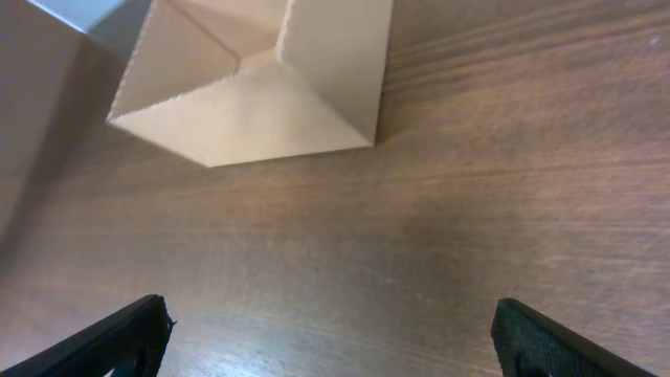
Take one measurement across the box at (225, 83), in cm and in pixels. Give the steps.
Physical size: about 20.7 cm
Opposite edges: (121, 83), (381, 83)
Size in pixels = 381 - 121 = 260 px
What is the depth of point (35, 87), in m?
0.79
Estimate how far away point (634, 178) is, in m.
0.15
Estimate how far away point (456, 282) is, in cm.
18.4
